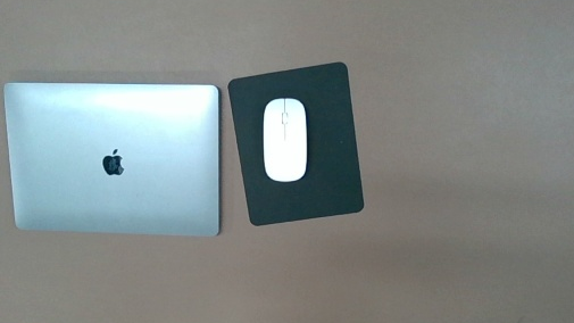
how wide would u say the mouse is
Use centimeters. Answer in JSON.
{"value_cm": 5.7}

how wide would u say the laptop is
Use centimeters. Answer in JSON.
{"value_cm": 20.9}

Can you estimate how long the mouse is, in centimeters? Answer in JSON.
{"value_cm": 11.2}

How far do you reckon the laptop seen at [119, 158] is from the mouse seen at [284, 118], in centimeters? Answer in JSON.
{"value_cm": 24.0}

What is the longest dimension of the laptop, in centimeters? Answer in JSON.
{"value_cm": 30.6}

